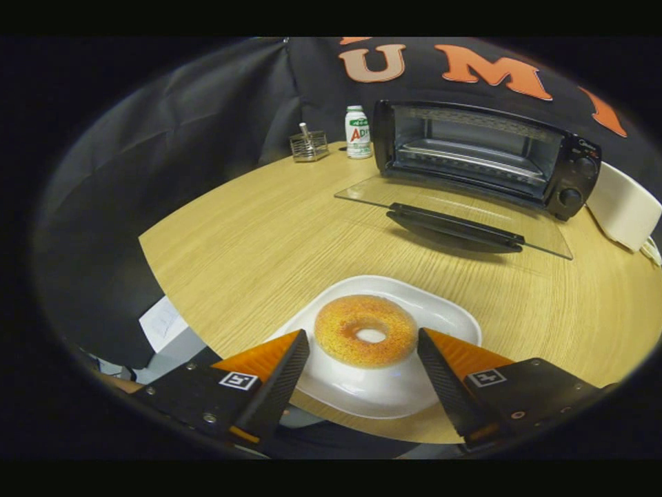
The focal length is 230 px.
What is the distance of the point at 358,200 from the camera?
330mm

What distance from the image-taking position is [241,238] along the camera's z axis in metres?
0.315

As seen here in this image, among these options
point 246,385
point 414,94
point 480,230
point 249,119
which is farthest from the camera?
point 249,119

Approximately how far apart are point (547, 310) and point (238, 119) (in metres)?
1.042

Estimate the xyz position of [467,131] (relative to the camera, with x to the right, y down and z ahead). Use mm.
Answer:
(273, -292, 351)

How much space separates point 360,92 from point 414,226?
74.5 cm

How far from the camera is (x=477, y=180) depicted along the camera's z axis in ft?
0.932

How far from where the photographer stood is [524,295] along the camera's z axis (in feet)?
0.523

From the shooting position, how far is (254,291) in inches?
9.10

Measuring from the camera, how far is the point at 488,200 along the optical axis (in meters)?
0.291

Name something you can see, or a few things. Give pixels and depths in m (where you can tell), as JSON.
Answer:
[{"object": "small wire holder", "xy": [308, 145]}, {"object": "counter", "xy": [260, 241], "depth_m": 0.299}, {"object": "white plate", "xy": [439, 314]}, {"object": "bottle", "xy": [357, 132], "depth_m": 0.478}]

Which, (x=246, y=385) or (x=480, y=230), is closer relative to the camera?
(x=246, y=385)

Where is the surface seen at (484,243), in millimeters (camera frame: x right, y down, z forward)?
(145, -7, 180)

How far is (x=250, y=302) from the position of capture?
0.720ft

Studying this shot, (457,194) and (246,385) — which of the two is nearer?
(246,385)

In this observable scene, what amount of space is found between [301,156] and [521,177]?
1.721 feet

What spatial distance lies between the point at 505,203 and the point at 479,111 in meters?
0.178

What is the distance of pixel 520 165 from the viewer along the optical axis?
0.247 metres
